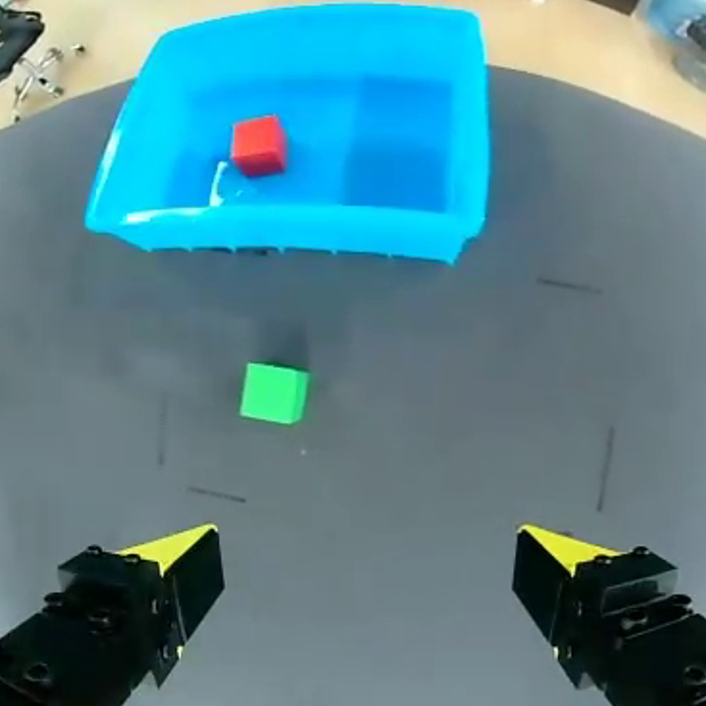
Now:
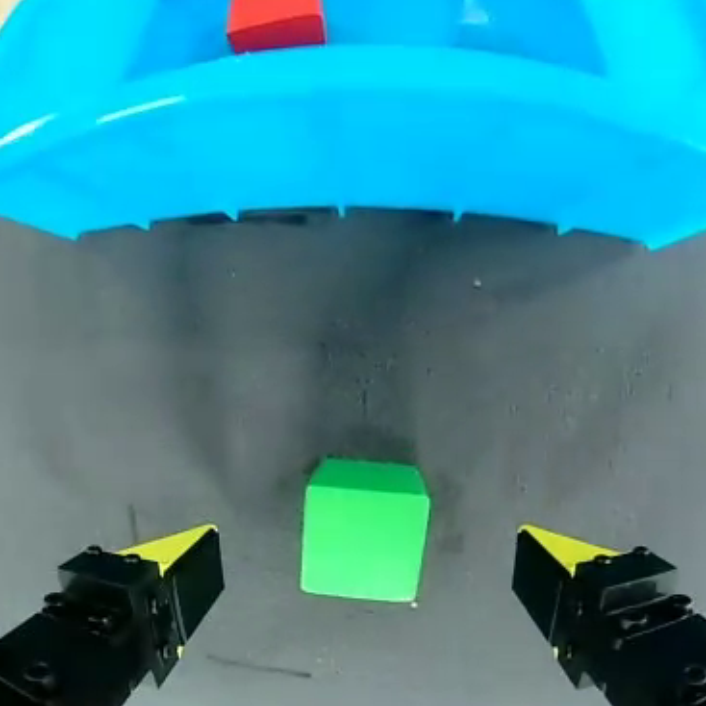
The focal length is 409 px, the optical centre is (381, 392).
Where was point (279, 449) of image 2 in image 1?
[246, 360]
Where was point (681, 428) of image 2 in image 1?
[472, 366]
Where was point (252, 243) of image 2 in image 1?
[242, 262]
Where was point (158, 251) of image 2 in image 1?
[196, 263]
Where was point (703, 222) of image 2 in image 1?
[456, 244]
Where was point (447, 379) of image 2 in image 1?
[325, 330]
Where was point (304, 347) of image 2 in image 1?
[262, 312]
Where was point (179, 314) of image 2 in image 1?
[205, 295]
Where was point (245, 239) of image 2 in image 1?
[239, 260]
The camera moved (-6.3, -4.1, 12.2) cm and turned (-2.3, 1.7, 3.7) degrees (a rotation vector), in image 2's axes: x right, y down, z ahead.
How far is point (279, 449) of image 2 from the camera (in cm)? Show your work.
In image 1: (246, 360)
Lens distortion: small
With the camera's turn undone = (246, 360) rotated by (2.3, -1.7, -3.7) degrees = (230, 352)
Shift in y = 352 - 449 = -97 px
Pixels from centre = 352 - 392 = -40 px
Depth = (focal length * move down - pixels from centre * move ahead) / shift = (409 * (-4.1) - (-40) * 12.2) / (-97) = (-1676.9 - (-488)) / (-97) = -1188.9 / (-97) = 12.3 cm
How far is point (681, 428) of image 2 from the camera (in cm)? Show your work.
In image 1: (472, 366)
Lens distortion: too large to triangulate
Estimated depth ≈ 11.8 cm
